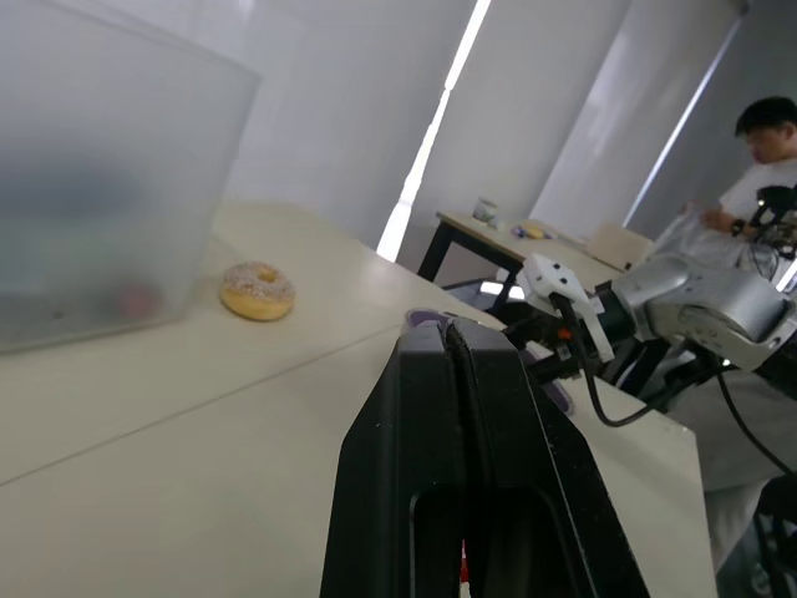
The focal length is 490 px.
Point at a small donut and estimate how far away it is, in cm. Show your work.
Pixel: (255, 292)
Endpoints: (223, 282), (294, 300)
Apparent size = √((294 - 223)² + (300 - 282)²) = 73 px
True size ≈ 7.4 cm
Depth = focal length · true size / apparent size = 490 · 7.4 / 73 = 49.7 cm
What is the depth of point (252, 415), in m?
0.367
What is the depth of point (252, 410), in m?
0.373
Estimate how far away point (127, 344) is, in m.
0.388
